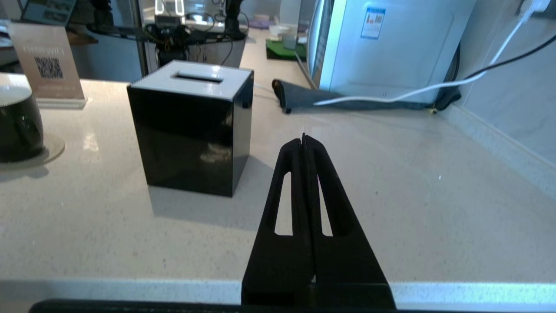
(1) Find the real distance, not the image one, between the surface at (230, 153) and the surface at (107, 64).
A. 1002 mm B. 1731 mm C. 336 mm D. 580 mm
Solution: B.
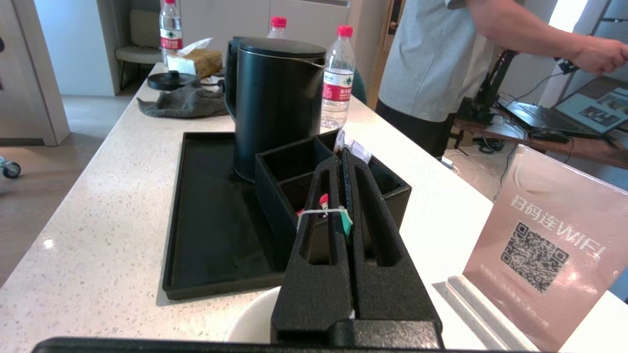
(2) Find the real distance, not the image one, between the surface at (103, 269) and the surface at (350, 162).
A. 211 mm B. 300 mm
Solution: B.
